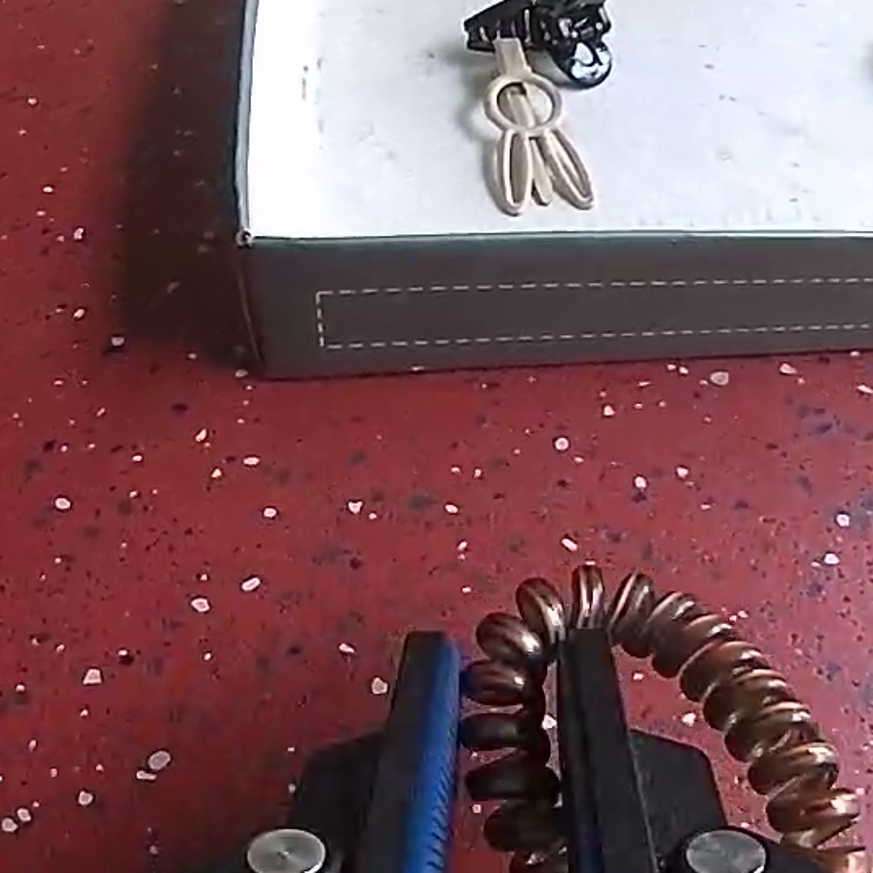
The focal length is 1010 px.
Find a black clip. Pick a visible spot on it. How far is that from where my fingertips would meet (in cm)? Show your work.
Where the fingertips would meet: at (509, 664), depth ≈ 13.1 cm
Black clip: at (559, 20), depth ≈ 24.1 cm
Ahead = object depth - fingertip depth = 24.1 - 13.1 = 11.0 cm
Right of the fingertips ≈ 1.2 cm
Down from the fingertips ≈ -13.1 cm
Total distance = √(ahead² + right² + down²) = √(11.0² + 1.2² + (-13.1)²) = 17.1 cm
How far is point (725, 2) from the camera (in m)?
0.286
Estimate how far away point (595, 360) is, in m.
0.199
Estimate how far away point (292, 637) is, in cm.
16.0
